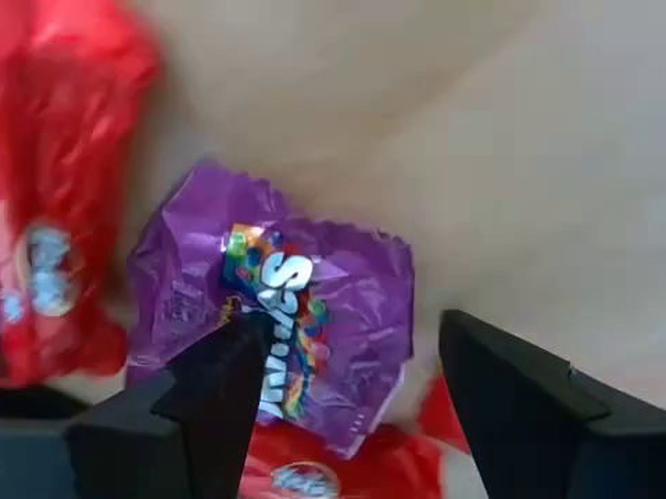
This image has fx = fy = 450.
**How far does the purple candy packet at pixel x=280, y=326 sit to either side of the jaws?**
0.02 metres left to line up with the purple candy packet at pixel x=280, y=326.

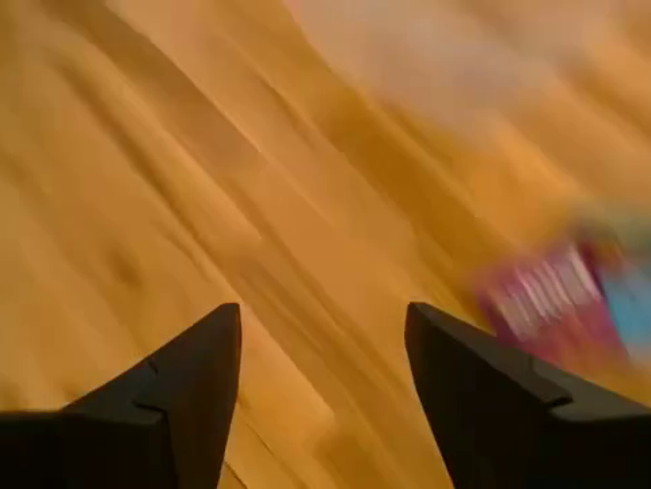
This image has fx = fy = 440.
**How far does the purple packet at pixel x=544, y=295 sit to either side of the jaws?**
0.15 metres right to line up with the purple packet at pixel x=544, y=295.

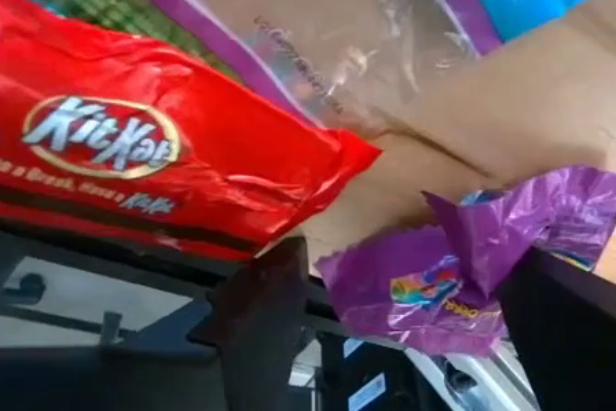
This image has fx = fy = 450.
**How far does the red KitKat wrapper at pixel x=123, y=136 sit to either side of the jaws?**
0.05 metres left to line up with the red KitKat wrapper at pixel x=123, y=136.

